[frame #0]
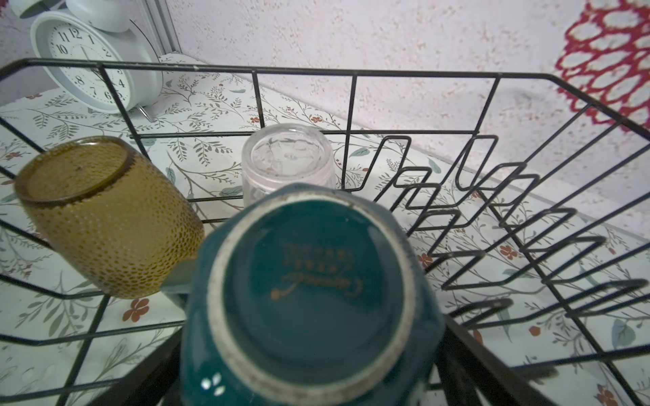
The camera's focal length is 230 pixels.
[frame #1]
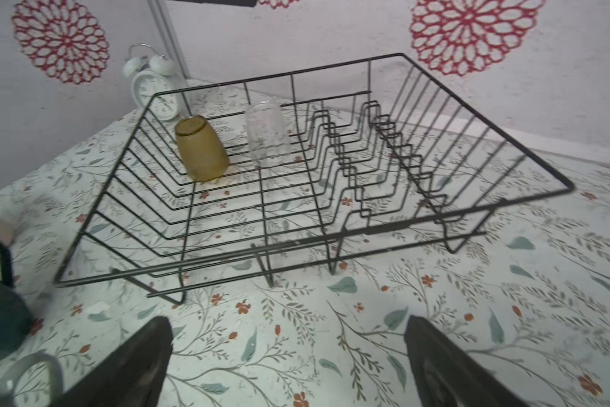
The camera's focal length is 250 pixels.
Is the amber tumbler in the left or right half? Left.
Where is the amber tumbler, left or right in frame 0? Left.
